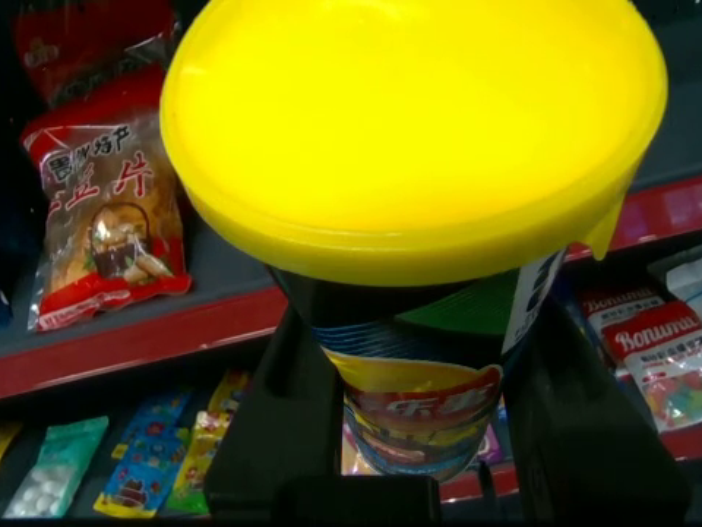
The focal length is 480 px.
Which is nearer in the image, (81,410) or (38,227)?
(38,227)

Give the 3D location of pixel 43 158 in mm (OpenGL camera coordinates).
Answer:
(-344, 117, -556)

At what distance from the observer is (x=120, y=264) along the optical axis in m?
0.470

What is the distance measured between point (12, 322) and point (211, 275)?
0.253m

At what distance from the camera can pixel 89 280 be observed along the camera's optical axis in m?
0.481

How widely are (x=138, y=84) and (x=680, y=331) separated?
2.498 ft

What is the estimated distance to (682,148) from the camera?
366mm

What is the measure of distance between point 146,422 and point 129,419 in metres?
0.049

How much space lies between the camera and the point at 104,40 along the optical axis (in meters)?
0.563

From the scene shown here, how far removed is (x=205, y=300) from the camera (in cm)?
43.6

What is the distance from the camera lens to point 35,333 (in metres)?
0.497

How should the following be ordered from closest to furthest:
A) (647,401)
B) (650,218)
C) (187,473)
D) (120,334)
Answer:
(650,218) < (120,334) < (647,401) < (187,473)

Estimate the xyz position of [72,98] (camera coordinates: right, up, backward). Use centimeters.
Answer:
(-32.4, 19.2, -57.9)

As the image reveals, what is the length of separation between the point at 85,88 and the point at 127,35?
3.12 inches

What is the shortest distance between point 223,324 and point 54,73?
395mm

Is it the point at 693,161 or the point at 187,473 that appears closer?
the point at 693,161

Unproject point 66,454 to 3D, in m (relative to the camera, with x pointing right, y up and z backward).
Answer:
(-0.520, -0.351, -0.898)

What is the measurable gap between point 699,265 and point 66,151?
861 mm

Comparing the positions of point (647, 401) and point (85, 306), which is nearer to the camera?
point (85, 306)

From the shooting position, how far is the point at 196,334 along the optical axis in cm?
44.5

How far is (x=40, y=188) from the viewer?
69.7 cm

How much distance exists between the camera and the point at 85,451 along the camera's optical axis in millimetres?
894

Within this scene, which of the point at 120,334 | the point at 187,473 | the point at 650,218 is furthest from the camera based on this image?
the point at 187,473
